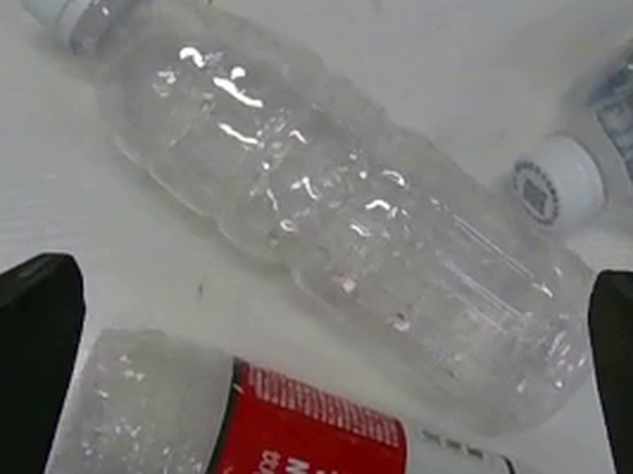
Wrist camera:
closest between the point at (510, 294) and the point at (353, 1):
The point at (510, 294)
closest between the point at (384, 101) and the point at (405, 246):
The point at (405, 246)
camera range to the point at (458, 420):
32.5cm
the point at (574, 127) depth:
33.2cm
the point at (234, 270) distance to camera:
31.8cm
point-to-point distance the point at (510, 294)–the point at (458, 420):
5.1cm
